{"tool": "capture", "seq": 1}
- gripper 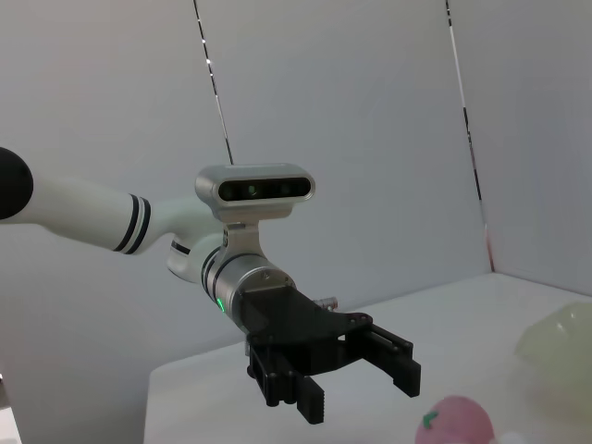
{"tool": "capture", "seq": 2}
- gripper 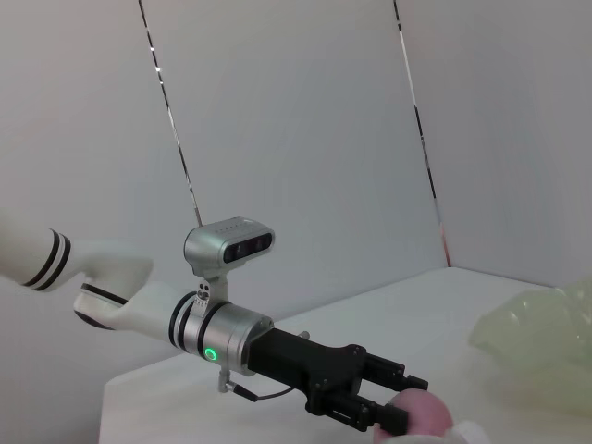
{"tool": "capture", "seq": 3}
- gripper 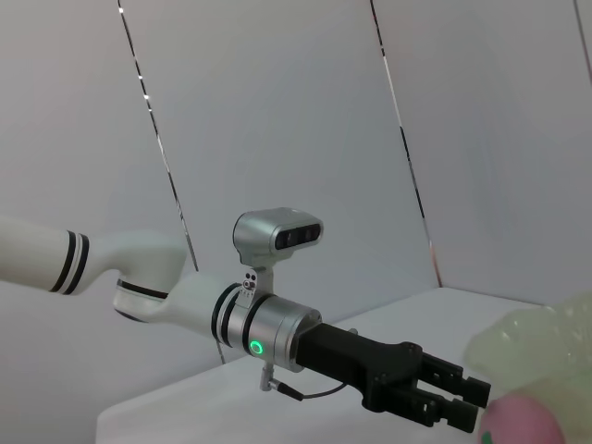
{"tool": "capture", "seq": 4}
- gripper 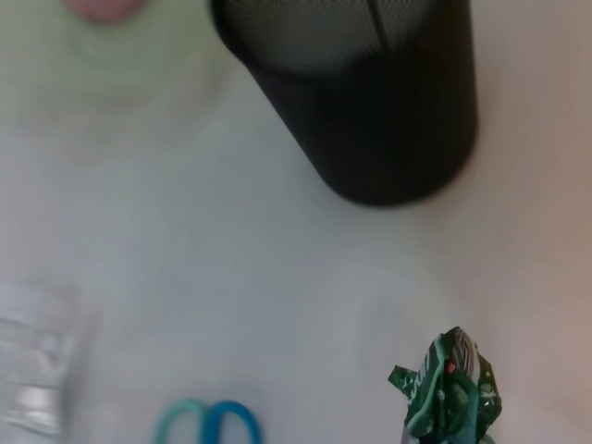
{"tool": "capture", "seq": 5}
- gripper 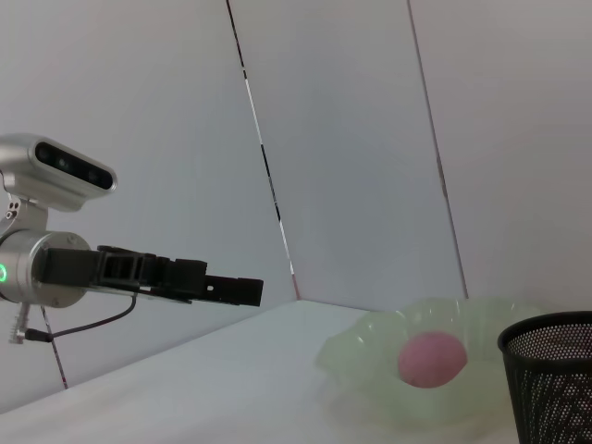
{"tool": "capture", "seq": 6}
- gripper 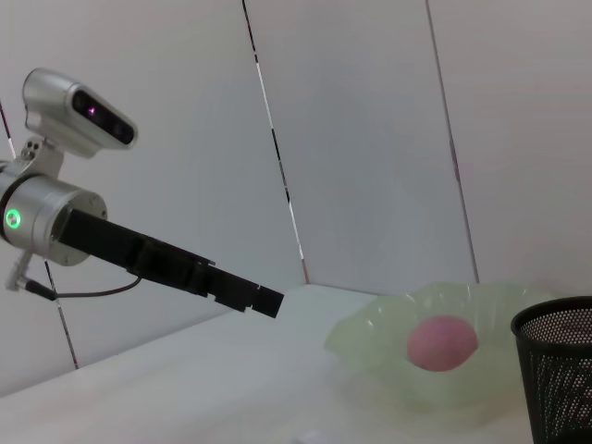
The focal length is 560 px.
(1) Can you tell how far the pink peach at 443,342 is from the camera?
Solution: 0.520 meters.
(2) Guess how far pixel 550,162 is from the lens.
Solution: 0.542 meters.
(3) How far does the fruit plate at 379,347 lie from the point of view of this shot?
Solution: 0.572 meters.
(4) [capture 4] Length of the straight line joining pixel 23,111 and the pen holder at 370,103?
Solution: 0.257 meters.
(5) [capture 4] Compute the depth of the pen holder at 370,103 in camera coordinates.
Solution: 0.178 meters.
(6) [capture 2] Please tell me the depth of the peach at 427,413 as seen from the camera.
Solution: 0.407 meters.
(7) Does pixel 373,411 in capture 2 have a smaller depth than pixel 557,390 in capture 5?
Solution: Nope.
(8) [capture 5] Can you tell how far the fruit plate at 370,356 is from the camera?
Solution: 0.581 meters.
